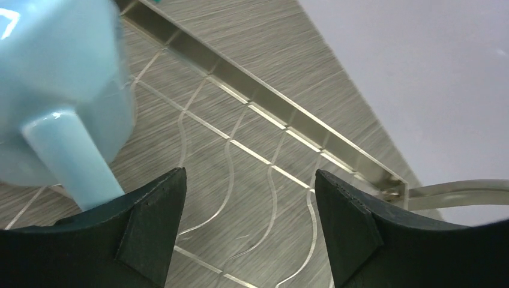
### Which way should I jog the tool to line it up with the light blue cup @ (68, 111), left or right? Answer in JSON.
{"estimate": "left"}

